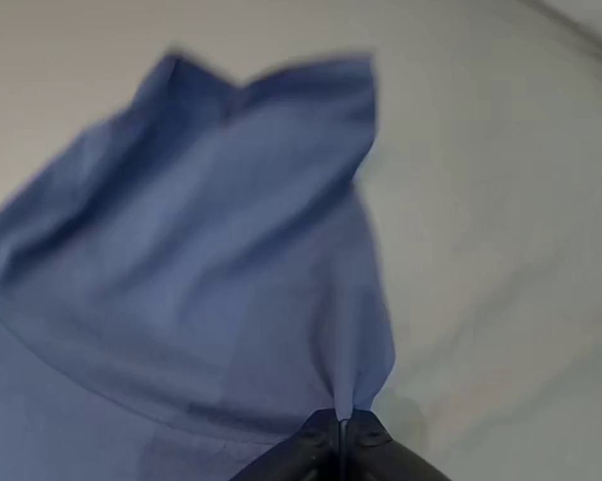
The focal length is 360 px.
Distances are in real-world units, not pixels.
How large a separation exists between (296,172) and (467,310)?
120 millimetres

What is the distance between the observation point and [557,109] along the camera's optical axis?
31.9 cm

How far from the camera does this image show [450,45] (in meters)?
0.336

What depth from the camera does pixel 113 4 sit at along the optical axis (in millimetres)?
305

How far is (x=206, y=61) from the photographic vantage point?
0.845 feet

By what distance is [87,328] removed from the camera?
143mm

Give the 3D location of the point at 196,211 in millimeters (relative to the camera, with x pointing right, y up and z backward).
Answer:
(-51, 14, -170)

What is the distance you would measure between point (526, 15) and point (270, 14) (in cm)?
52.3

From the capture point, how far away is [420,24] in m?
0.352

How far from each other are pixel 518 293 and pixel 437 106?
16.6 cm

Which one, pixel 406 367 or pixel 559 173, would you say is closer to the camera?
pixel 406 367

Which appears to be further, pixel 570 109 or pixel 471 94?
pixel 570 109

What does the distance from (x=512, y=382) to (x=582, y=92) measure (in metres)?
0.452

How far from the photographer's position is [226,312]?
0.155 meters

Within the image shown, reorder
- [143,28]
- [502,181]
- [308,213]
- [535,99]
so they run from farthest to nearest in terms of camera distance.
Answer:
[535,99], [143,28], [502,181], [308,213]

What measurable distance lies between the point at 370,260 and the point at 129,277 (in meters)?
0.116

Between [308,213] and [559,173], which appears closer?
[308,213]

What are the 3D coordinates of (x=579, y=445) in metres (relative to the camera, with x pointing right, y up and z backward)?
(0.160, -0.121, -0.143)

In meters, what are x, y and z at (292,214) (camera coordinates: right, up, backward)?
(-0.005, 0.013, -0.177)

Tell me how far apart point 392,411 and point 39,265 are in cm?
18.8

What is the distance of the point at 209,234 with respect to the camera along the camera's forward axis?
0.168 meters

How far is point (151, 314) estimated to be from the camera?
0.150 meters

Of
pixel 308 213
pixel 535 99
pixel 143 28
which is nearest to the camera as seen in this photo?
pixel 308 213
